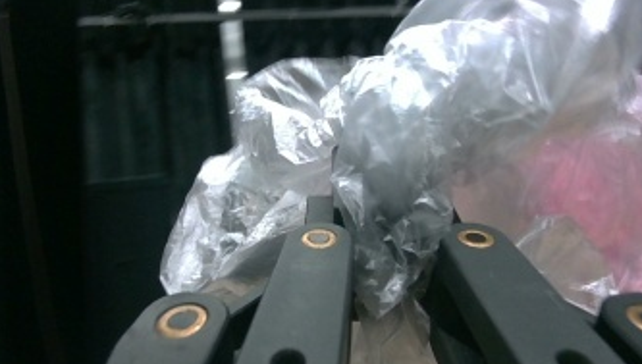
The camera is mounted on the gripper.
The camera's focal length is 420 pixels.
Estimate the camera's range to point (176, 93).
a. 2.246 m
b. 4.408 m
a
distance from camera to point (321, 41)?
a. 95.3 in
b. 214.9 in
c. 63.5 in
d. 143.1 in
a
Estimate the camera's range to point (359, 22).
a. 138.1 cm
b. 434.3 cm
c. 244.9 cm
c
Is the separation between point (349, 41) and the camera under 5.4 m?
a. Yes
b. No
a
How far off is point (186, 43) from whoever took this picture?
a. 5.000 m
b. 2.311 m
b
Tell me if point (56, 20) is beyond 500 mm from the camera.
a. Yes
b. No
a
